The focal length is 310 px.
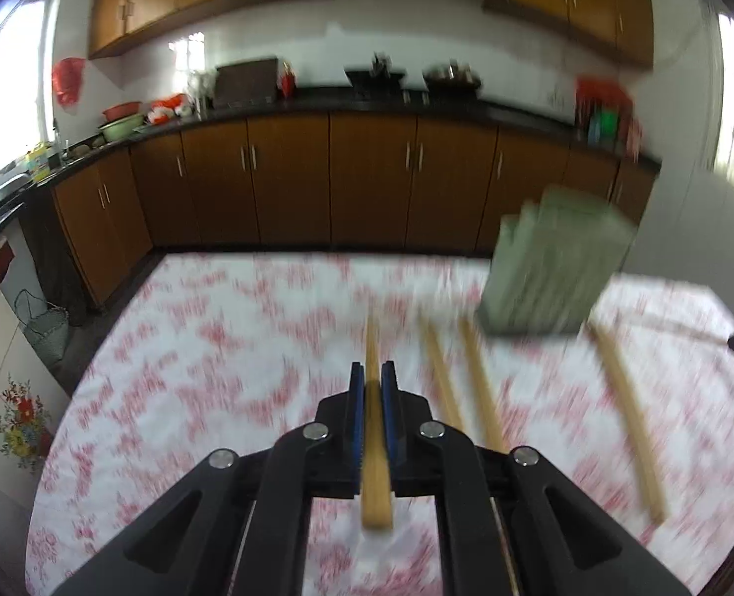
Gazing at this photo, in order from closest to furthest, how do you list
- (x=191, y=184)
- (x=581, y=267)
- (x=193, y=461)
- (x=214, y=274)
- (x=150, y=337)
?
1. (x=193, y=461)
2. (x=581, y=267)
3. (x=150, y=337)
4. (x=214, y=274)
5. (x=191, y=184)

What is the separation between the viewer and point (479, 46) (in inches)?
49.71

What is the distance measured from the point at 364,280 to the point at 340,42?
1.749m

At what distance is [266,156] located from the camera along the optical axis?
124.9 centimetres

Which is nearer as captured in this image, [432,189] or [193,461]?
[193,461]

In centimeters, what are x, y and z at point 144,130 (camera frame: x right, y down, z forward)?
(-134.1, -100.2, 124.8)

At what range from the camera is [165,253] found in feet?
5.147

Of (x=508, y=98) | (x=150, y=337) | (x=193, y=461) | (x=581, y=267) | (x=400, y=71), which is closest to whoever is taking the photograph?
(x=193, y=461)

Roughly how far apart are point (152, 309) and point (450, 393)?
34.5 cm

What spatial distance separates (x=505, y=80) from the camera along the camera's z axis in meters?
1.383

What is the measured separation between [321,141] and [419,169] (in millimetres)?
457

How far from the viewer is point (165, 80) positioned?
4.417 ft

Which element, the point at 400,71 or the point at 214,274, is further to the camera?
the point at 400,71

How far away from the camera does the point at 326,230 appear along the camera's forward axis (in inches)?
58.87

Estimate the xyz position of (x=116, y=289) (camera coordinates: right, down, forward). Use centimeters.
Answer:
(-136.2, -4.6, 124.0)

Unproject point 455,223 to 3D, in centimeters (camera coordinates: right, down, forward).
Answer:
(44.3, -37.5, 145.4)

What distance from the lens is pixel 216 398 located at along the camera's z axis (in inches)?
8.95

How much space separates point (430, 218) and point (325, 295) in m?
1.221

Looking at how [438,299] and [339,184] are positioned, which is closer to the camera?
[438,299]

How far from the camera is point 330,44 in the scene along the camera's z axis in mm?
1315

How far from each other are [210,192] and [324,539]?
5.212ft

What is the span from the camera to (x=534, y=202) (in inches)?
52.83

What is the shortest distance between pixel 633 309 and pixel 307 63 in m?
1.918
